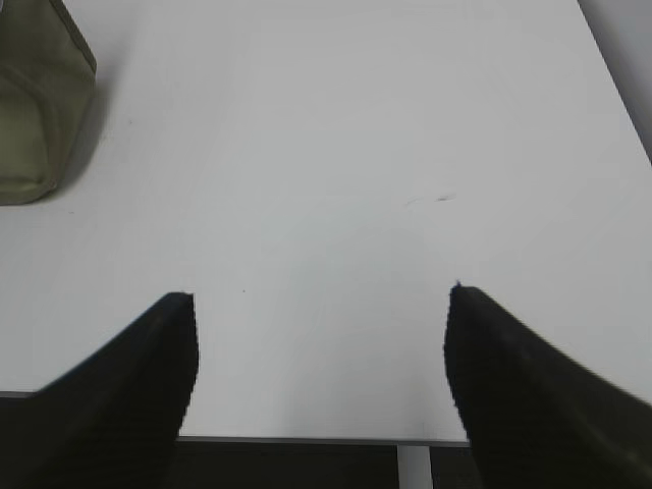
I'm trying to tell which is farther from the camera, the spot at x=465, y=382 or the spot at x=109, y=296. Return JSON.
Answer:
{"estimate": "spot at x=109, y=296"}
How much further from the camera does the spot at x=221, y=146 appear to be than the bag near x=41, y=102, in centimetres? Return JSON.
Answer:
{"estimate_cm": 5.4}
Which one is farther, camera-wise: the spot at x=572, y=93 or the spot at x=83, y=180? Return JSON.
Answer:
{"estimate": "spot at x=572, y=93"}
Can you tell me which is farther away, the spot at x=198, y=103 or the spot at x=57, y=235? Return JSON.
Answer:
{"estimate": "spot at x=198, y=103"}
